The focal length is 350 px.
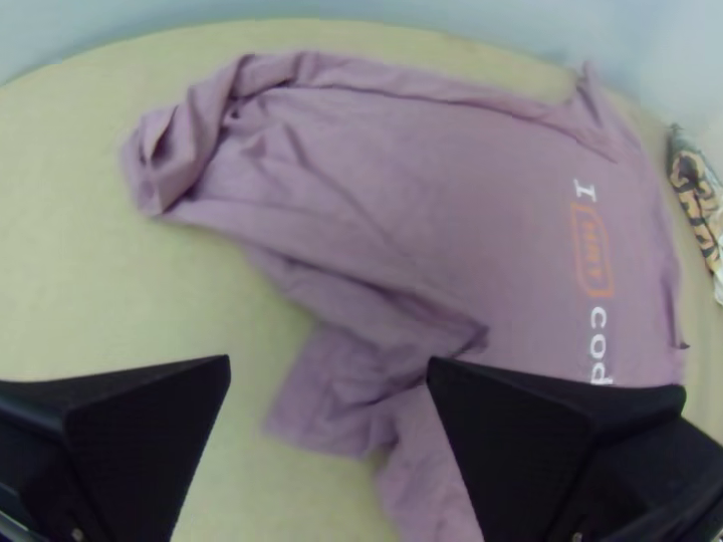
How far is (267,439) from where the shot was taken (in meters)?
0.177

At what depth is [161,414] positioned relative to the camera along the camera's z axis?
6.1 centimetres

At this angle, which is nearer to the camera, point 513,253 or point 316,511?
point 316,511

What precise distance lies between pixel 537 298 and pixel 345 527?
206mm

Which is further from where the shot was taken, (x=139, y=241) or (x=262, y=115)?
(x=262, y=115)

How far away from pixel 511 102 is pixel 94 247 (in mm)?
365

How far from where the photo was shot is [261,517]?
0.164 meters

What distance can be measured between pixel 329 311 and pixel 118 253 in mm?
140

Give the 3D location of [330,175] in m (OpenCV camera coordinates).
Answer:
(-0.020, -0.063, 0.222)

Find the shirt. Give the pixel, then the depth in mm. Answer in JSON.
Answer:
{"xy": [431, 181], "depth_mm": 238}

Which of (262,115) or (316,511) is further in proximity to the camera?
(262,115)

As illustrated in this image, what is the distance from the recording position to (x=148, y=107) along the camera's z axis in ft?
0.677

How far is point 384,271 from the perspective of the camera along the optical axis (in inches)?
8.34

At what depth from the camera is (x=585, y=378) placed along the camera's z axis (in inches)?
9.06

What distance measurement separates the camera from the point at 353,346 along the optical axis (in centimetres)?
20.0

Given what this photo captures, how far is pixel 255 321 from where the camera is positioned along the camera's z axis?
19.1 cm

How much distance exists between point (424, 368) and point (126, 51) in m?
0.362

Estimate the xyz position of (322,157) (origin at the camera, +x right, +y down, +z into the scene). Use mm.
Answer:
(-25, -77, 224)
